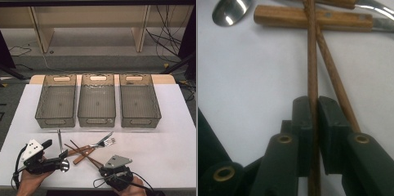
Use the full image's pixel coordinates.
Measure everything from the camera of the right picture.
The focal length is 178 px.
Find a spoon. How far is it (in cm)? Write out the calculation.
Location: (228, 10)
Opposite edges: (213, 13), (246, 13)
Span in the image = 246 - 213 = 33 px
Real span: about 3.3 cm
Distance = focal length * real span / span in the image = 178 * 3.3 / 33 = 17.8 cm
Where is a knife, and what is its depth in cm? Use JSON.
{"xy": [288, 16], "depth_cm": 14.4}
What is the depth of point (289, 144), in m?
0.06
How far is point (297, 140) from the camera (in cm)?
6.6
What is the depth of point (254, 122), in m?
0.12
